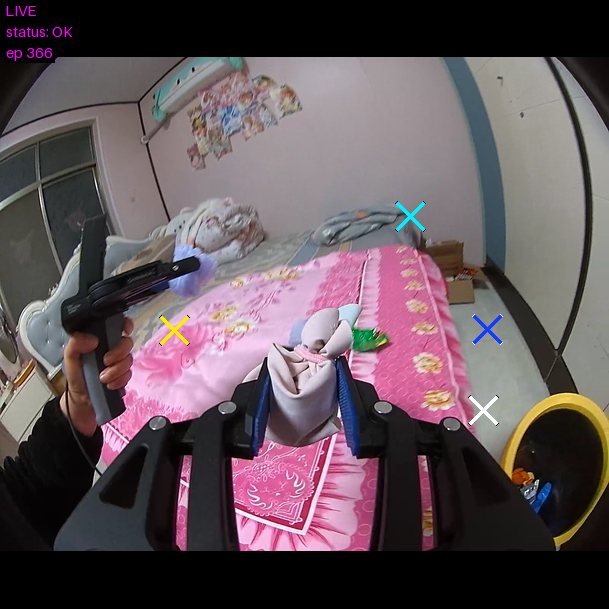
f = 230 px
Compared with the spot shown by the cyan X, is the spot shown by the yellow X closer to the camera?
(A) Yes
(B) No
(A)
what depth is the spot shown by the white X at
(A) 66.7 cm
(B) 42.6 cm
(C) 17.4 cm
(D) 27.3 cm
(A)
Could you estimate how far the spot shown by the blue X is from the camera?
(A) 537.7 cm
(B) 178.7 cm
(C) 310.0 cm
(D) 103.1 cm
(D)
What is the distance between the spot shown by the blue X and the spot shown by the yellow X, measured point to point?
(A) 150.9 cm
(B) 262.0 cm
(A)
